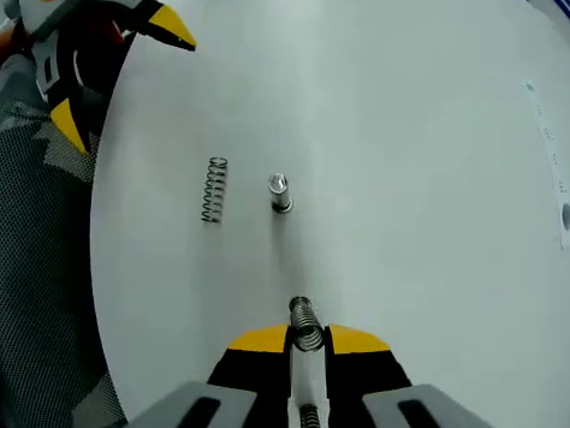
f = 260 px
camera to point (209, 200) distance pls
199 mm from the camera.
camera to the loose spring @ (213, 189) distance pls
199 mm from the camera.
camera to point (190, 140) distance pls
209 mm from the camera.
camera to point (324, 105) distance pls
211 mm from the camera.
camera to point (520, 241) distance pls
187 mm from the camera.
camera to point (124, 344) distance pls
184 mm from the camera.
